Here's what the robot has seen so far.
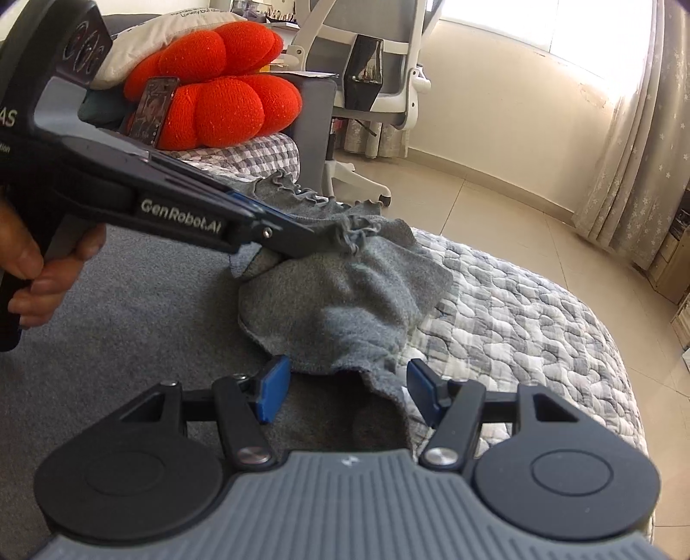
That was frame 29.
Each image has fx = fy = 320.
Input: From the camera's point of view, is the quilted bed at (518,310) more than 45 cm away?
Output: no
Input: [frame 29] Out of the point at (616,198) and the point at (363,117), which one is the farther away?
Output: the point at (616,198)
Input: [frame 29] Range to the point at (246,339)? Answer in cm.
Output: 17.1 cm
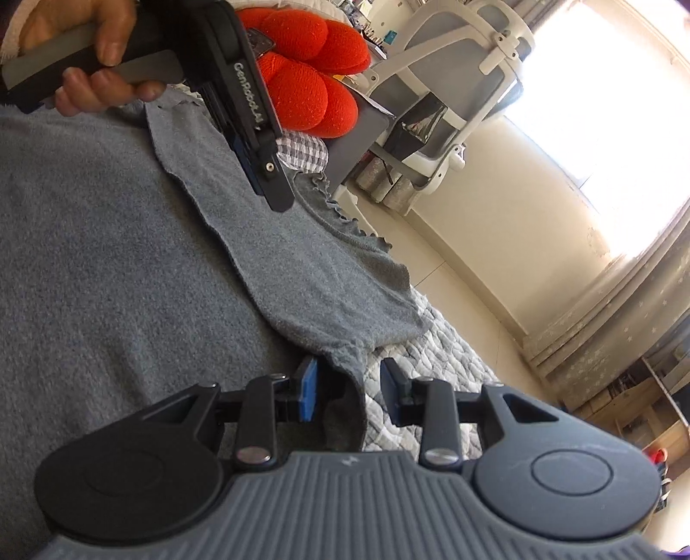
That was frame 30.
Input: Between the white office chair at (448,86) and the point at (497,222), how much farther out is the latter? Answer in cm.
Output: 109.2 cm
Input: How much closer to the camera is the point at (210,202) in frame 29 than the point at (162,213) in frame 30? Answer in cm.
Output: 8.0 cm
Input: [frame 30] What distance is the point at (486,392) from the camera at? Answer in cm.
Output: 8.1 cm
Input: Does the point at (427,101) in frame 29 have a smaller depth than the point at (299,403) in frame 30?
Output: no
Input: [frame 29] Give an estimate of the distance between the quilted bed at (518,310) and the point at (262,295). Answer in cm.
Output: 20.6 cm
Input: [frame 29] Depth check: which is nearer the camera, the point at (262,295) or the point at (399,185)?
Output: the point at (262,295)
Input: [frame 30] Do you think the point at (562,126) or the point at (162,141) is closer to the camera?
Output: the point at (162,141)
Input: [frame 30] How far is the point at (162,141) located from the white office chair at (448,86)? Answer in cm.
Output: 98.3 cm
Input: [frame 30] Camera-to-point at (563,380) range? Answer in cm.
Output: 170.8 cm
